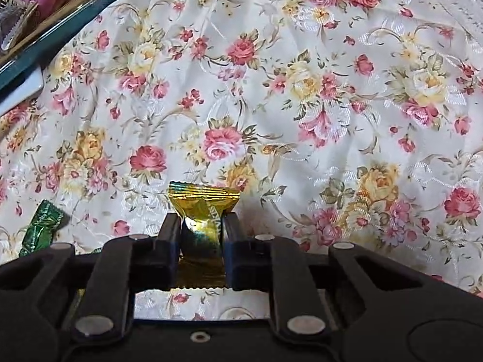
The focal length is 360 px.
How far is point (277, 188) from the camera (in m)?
0.222
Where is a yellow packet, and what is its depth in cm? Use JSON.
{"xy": [200, 205], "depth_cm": 14.1}
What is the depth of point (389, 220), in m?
0.199
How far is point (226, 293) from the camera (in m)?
0.218
